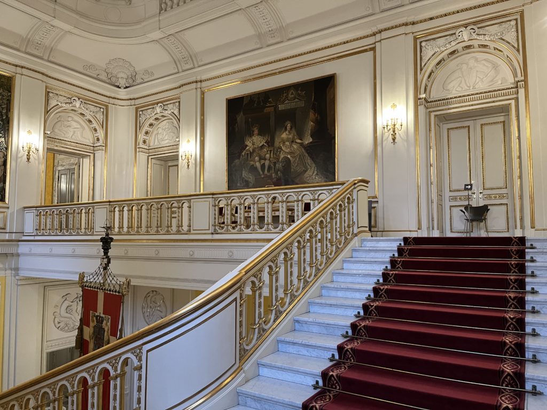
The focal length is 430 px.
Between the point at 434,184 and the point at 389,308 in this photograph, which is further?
the point at 434,184

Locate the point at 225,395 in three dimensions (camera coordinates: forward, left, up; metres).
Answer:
(3.41, 0.39, -1.52)

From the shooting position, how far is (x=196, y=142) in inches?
425

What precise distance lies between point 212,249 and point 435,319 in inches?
156

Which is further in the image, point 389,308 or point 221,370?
point 389,308

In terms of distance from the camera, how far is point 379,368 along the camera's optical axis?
3.53 m

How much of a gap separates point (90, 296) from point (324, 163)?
16.8 feet

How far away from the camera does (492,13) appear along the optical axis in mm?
7496

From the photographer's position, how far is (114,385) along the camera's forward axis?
2.98 m

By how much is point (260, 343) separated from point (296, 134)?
20.1 ft

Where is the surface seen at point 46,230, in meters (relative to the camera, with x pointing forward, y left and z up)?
(9.42, 4.99, -0.56)

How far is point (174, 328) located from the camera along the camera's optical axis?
315cm

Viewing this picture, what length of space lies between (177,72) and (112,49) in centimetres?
171

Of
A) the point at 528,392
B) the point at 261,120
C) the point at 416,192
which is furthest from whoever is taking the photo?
the point at 261,120

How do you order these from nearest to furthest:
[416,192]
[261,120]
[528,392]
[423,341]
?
[528,392], [423,341], [416,192], [261,120]

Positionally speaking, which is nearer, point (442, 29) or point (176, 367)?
point (176, 367)

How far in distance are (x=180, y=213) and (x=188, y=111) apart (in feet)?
14.3

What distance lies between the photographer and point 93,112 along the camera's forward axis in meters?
11.6

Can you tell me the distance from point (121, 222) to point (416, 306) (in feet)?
19.3

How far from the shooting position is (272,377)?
12.3 feet

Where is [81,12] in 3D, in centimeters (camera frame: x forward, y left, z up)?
(991, 445, 446)

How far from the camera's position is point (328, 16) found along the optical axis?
29.7 ft

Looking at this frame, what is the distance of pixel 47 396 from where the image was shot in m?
3.23
